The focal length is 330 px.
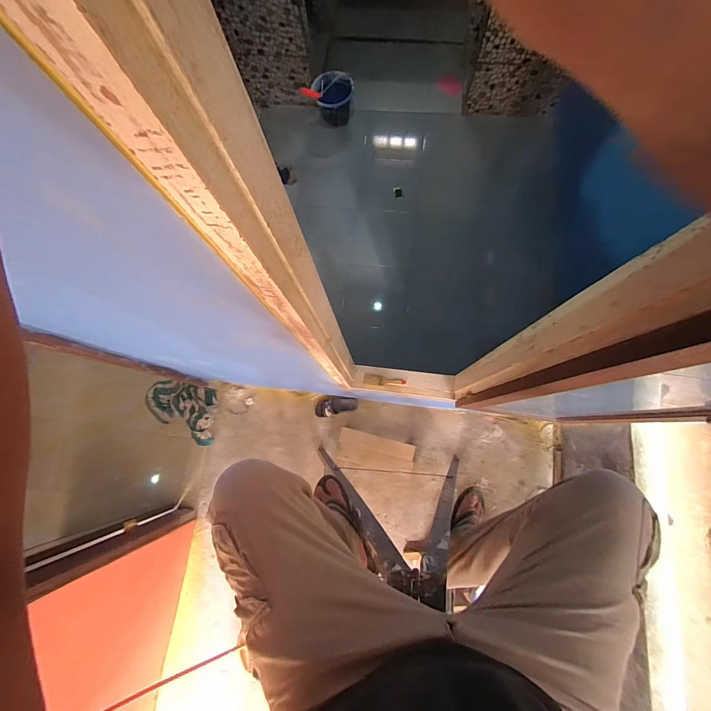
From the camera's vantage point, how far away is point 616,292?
46.2cm

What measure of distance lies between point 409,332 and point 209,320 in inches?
60.33

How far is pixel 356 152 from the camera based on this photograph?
2.22 meters

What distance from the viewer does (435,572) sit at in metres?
0.56

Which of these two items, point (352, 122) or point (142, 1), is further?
point (352, 122)

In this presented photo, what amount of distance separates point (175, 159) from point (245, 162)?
74 mm

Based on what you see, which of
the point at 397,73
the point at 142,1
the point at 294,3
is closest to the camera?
the point at 142,1

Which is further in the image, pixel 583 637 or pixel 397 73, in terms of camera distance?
pixel 397 73

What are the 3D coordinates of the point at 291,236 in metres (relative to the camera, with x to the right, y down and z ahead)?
(-0.085, -0.159, 0.443)

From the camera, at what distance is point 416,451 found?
6.221 feet

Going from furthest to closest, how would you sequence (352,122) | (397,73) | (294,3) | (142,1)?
(352,122) → (397,73) → (294,3) → (142,1)

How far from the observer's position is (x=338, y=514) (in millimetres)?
823

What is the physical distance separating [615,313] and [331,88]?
246.8 centimetres

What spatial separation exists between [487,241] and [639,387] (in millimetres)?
1057

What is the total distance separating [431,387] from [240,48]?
7.771ft

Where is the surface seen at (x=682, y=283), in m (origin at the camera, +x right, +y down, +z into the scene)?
(0.349, -0.077, 0.355)

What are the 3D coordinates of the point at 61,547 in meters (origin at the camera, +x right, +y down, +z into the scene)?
(-1.141, 0.745, 1.292)

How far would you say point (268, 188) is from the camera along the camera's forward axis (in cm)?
34.8

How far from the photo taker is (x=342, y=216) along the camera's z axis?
96.05 inches

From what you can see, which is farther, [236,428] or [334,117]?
[334,117]

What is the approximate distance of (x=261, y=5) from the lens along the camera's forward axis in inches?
70.68

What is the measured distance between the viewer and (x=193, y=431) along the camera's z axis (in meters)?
1.96

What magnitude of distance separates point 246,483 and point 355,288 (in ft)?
6.99
